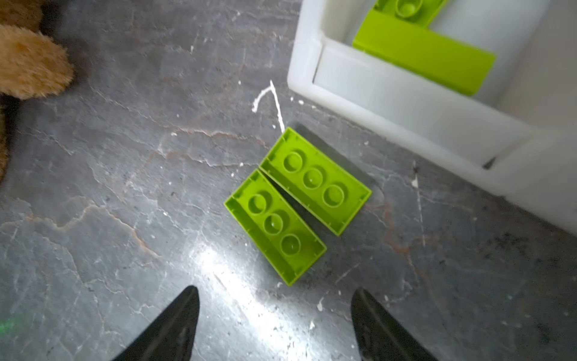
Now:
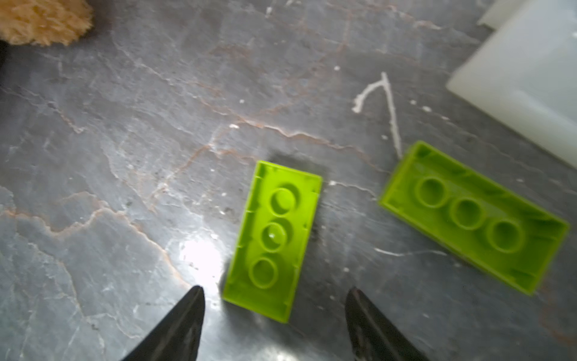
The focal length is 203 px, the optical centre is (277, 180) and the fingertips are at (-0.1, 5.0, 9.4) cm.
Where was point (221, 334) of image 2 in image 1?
[175, 281]
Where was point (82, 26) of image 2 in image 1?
[65, 80]
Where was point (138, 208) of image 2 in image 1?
[114, 201]
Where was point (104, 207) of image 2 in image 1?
[91, 204]
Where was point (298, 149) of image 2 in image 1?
[217, 144]
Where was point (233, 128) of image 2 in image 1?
[173, 135]
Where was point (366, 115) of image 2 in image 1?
[261, 112]
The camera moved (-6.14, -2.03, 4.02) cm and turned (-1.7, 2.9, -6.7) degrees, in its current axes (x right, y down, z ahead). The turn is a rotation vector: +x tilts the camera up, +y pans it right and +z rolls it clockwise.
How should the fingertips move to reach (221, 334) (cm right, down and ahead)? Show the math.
Same point in image 1: (175, 281)
Lens distortion: small
With the camera's turn undone = (175, 281) rotated by (1.7, -2.9, 6.7) degrees = (152, 263)
Disparity in y = 263 - 334 = -71 px
Pixels from centre = 263 - 180 = 83 px
Depth = (focal length * move down - pixels from centre * move ahead) / disparity = (203 * (-2.03) - 83 * 4.02) / (-71) = (-412.09 - 333.66) / (-71) = -745.75 / (-71) = 10.5 cm
Right of the camera ~ -2.9 cm
Down from the camera ~ 7.5 cm
Offset = (right, down, depth) - fingertips = (-2.9, 7.5, 10.5) - (-0.1, 5.0, 9.4) = (-2.8, 2.5, 1.1) cm
Would closing now pinch that exact spot? no
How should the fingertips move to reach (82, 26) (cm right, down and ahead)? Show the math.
Same point in image 1: (65, 80)
Lens distortion: small
With the camera's turn undone = (65, 80) rotated by (1.7, -2.9, 6.7) degrees = (53, 40)
Disparity in x = 53 - 82 = -29 px
Pixels from centre = 53 - 277 = -224 px
Depth = (focal length * move right - pixels from centre * move ahead) / disparity = (203 * (-6.14) - (-224) * 4.02) / (-29) = (-1246.42 - (-900.48)) / (-29) = -345.94 / (-29) = 11.9 cm
Right of the camera ~ -11.5 cm
Down from the camera ~ -8.6 cm
Offset = (right, down, depth) - fingertips = (-11.5, -8.6, 11.9) - (-0.1, 5.0, 9.4) = (-11.4, -13.6, 2.5) cm
Would closing now pinch that exact spot? no
